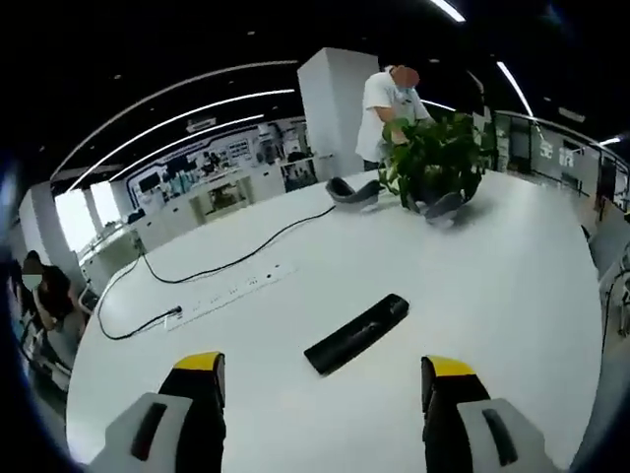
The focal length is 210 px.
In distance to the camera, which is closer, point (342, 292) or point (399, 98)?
point (342, 292)

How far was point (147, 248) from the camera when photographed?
1.759 meters

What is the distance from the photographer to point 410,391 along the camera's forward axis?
6.69 inches

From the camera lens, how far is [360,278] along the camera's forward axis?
343 millimetres

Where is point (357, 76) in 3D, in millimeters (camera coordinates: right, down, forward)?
(454, -2510, 2118)

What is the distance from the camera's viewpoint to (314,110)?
106.07 inches

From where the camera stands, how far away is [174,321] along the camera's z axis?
305 millimetres

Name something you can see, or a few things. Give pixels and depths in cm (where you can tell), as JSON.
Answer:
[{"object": "remote", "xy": [356, 333], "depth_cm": 23.7}, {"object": "table", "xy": [512, 286]}]

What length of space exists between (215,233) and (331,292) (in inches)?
21.49

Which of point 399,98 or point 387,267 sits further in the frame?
point 399,98

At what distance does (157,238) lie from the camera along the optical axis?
1800mm

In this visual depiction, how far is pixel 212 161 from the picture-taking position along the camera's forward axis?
11.475ft

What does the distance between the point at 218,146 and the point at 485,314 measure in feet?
15.284

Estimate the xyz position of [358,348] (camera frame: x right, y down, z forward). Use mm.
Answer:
(39, 111, 225)

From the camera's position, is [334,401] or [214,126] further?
[214,126]

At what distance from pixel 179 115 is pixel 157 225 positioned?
9.130ft

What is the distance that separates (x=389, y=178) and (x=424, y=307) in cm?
43.2

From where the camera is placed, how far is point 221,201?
290.4cm
